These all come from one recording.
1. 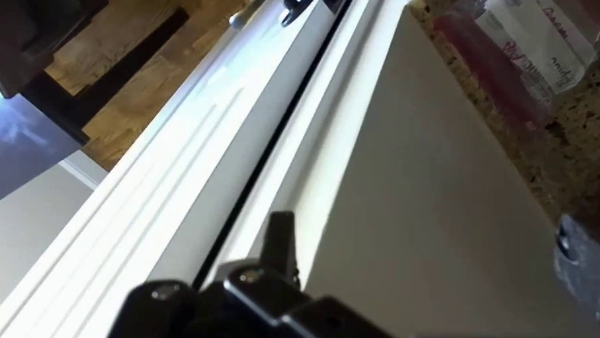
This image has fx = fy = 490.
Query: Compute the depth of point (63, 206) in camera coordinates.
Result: 311.4 centimeters
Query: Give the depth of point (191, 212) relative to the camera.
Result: 42.6 centimeters
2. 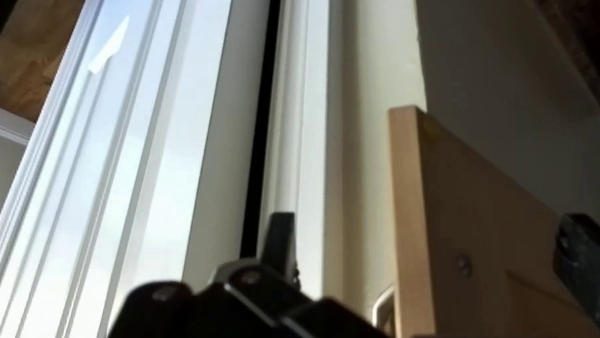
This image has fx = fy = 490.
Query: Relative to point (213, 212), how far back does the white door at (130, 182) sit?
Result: 11.9 centimeters
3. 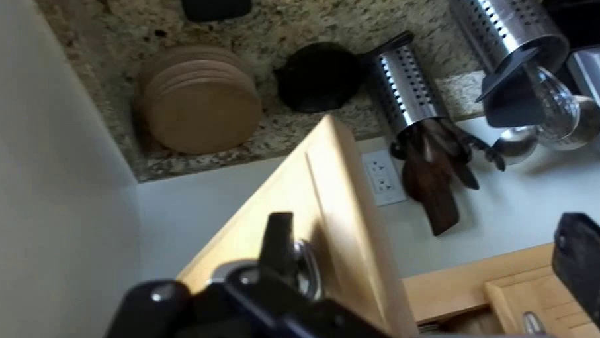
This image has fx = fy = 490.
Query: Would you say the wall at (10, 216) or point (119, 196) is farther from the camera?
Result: point (119, 196)
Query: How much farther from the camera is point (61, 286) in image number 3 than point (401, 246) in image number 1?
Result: 8.6 centimeters
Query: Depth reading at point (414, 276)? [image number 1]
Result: 39.9 centimeters
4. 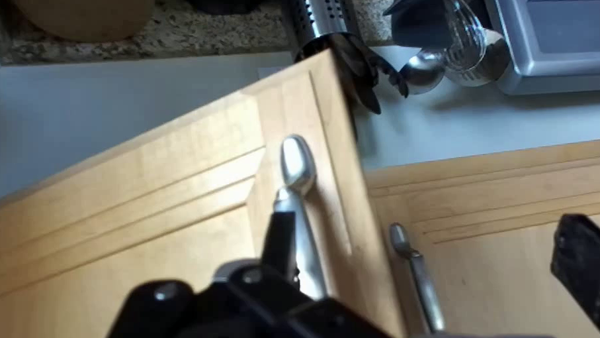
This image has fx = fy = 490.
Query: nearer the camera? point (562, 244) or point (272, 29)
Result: point (562, 244)
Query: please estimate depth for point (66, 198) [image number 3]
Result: 54.3 centimeters
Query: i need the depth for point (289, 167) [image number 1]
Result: 41.8 centimeters
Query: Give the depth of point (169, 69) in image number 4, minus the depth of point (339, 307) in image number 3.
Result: 73.4 centimeters
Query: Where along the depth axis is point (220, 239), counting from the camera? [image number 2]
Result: 29.4 centimeters
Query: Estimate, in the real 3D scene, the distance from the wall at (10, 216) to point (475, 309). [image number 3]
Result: 40.3 centimeters
